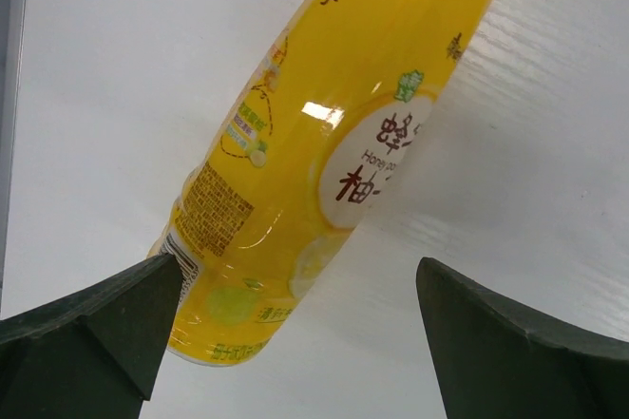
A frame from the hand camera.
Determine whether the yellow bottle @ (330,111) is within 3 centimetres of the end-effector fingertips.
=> no
